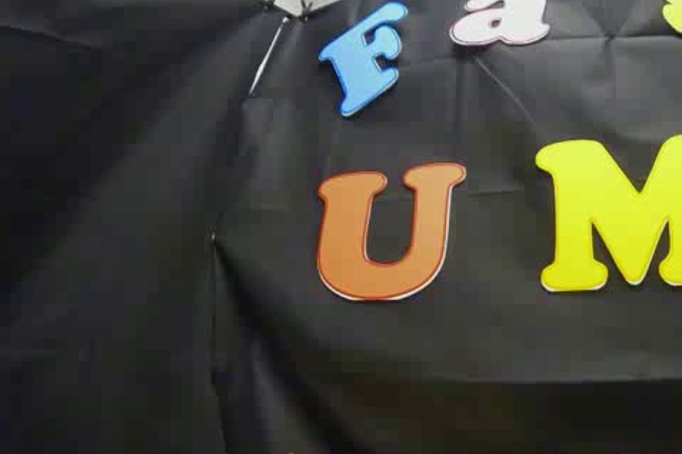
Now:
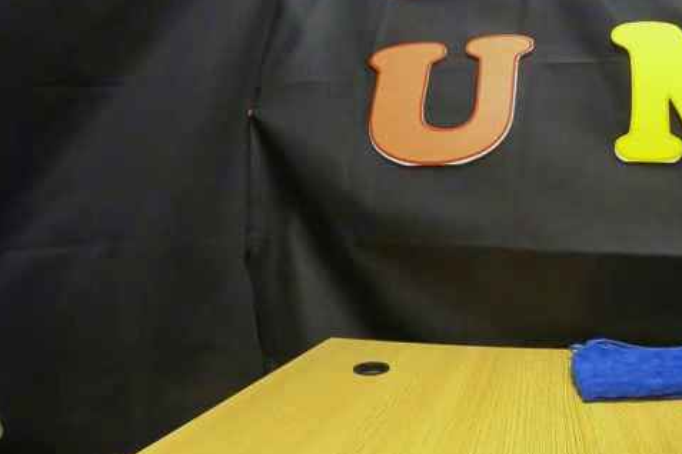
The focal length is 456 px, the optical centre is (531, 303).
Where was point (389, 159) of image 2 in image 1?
[336, 293]
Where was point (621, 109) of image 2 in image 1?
[546, 238]
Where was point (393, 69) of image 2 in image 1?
[339, 200]
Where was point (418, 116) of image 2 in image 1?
[360, 250]
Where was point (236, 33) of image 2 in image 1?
[200, 157]
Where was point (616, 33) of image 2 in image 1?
[541, 156]
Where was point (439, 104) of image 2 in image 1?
[379, 239]
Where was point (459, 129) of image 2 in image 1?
[398, 264]
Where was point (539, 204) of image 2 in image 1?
[472, 334]
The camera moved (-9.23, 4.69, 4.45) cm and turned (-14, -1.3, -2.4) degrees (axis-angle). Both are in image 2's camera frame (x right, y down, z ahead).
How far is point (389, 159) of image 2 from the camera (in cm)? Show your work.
In image 1: (336, 293)
Lens distortion: too large to triangulate
Depth by eye: about 72.3 cm
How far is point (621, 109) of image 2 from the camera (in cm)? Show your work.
In image 1: (546, 238)
Lens distortion: too large to triangulate
Depth by eye: about 66.5 cm
